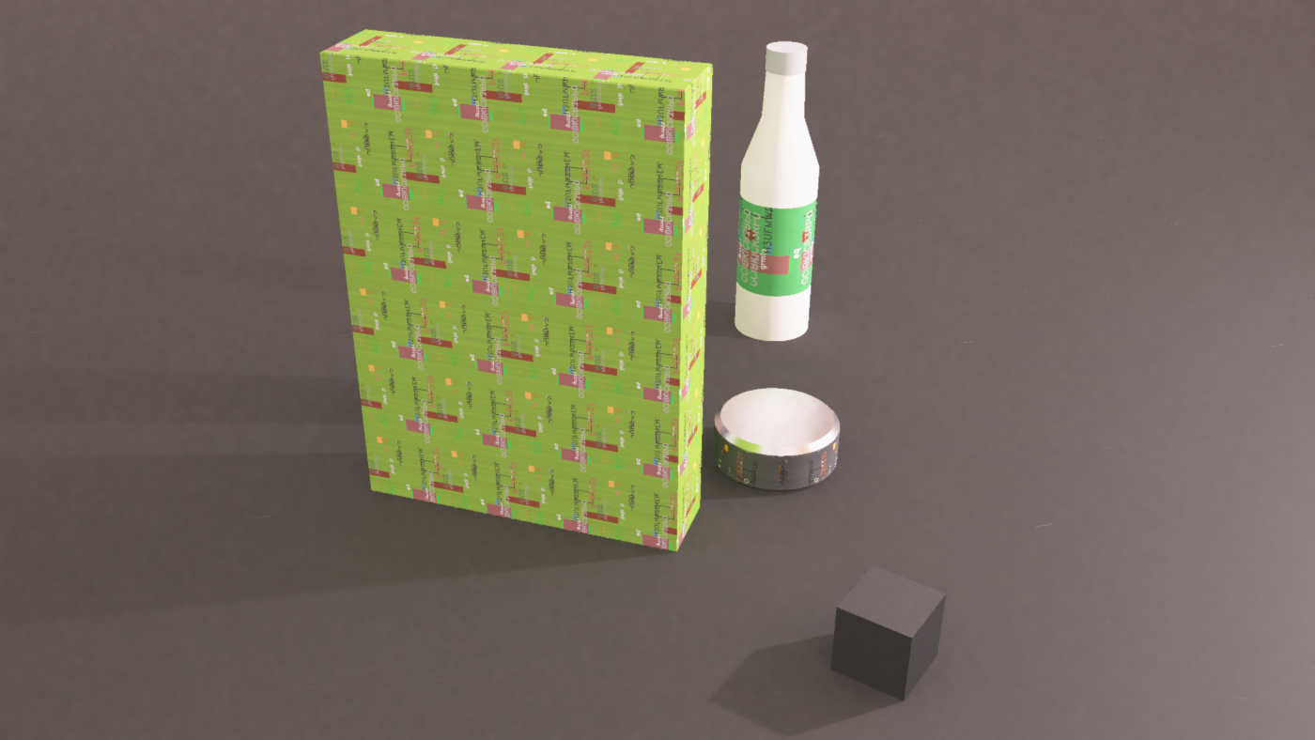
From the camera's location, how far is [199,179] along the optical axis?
1.367 meters

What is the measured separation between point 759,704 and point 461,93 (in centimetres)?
36.6

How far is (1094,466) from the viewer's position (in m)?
0.909

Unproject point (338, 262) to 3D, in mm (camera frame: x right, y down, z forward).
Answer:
(-288, -97, 1191)

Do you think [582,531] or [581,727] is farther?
[582,531]

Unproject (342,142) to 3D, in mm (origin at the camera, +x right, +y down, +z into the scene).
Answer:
(-180, -130, 755)

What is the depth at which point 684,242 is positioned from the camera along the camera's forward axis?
721 mm

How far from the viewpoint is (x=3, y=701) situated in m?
0.701

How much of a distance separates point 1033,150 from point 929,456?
66.6cm

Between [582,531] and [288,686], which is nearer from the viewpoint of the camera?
[288,686]

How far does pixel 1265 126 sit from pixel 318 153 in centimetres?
108.7

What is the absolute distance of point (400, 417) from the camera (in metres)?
0.838

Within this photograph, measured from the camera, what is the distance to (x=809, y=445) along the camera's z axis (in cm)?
86.5

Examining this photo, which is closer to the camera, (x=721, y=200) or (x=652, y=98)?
(x=652, y=98)

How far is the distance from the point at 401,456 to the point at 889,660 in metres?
0.341

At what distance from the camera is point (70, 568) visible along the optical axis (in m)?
0.801

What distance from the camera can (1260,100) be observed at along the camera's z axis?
1.629 meters
